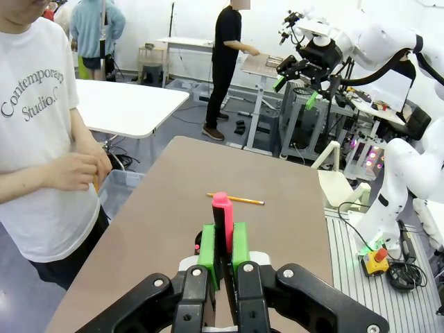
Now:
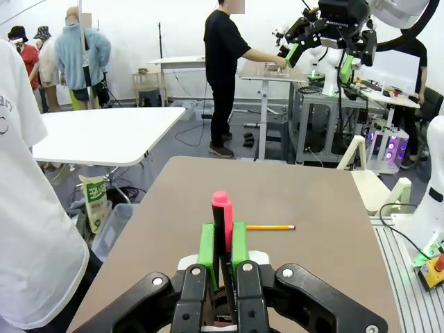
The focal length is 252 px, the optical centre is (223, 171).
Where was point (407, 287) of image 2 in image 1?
[350, 271]
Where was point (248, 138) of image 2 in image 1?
[240, 125]
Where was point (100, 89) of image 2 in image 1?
[108, 59]
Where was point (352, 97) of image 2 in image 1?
[341, 104]
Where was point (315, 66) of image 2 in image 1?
hidden
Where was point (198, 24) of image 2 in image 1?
[209, 11]
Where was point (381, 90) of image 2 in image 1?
[370, 102]
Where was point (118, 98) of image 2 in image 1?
[121, 68]
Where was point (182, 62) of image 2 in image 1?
[189, 45]
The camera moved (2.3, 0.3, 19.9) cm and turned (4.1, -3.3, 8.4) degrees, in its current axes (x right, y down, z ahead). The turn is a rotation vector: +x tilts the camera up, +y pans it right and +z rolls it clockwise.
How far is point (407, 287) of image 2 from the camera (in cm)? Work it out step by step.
Match in image 1: (350, 271)
Lens distortion: too large to triangulate
Depth ≈ 51.5 cm
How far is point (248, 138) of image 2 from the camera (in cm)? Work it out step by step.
Match in image 1: (240, 125)
Lens distortion: small
Corrected for the turn = (240, 125) rotated by (-4.1, 3.3, -8.4) degrees = (249, 140)
Shift in y = 140 − 138 = 2 px, too small to triangulate
Depth ≈ 308.2 cm
